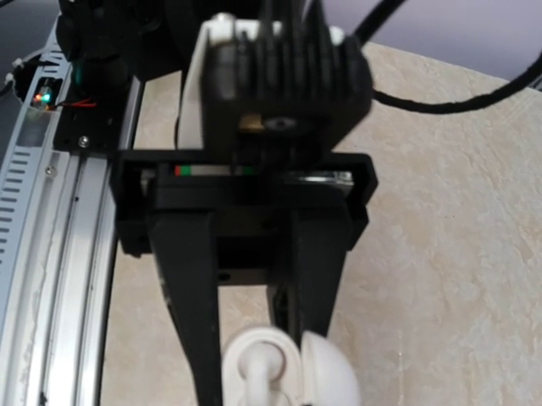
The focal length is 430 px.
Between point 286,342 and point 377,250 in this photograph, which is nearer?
point 286,342

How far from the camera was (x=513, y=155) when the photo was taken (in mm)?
615

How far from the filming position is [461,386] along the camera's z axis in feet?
1.388

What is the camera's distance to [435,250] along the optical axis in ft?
1.621

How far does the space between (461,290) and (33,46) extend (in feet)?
1.973

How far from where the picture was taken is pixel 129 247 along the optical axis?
0.171 m

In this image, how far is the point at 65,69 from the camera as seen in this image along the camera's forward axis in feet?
1.576

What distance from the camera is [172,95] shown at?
0.500 m

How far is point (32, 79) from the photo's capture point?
1.519 ft

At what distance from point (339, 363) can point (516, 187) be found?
23.13 inches

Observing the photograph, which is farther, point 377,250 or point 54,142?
point 377,250

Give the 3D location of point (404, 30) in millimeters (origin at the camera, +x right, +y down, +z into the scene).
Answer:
(232, -291, 681)

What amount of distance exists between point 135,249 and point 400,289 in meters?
0.357

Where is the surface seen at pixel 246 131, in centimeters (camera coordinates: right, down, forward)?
(-0.5, -1.6, 9.5)

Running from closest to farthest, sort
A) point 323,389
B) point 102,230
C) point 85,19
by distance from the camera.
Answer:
point 323,389
point 85,19
point 102,230

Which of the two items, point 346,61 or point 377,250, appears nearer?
point 346,61

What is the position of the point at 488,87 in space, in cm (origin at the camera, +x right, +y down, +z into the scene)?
(38.0, -19.9, 67.9)

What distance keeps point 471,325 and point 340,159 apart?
396 millimetres

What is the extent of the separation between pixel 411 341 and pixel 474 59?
0.560 m

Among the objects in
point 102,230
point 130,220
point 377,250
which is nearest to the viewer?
point 130,220

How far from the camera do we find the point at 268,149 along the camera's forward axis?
0.105 m

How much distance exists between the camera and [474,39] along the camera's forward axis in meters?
0.691

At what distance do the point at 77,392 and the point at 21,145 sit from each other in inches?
10.23
